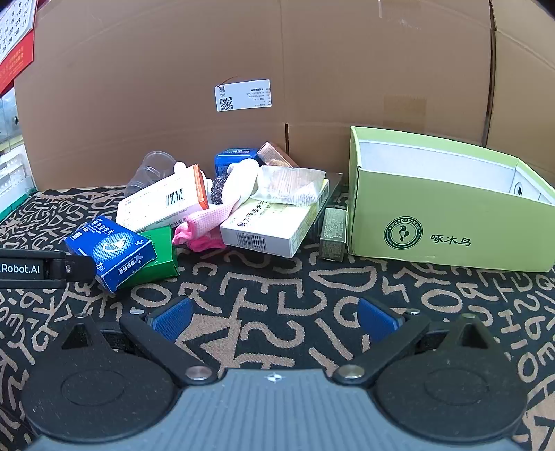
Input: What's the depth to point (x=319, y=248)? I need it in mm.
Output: About 232mm
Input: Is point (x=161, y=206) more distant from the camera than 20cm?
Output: Yes
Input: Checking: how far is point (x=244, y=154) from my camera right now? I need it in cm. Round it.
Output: About 33cm
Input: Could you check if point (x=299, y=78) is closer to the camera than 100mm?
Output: No
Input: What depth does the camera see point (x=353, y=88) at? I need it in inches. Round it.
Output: About 12in
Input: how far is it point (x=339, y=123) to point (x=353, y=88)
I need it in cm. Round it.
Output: About 6cm
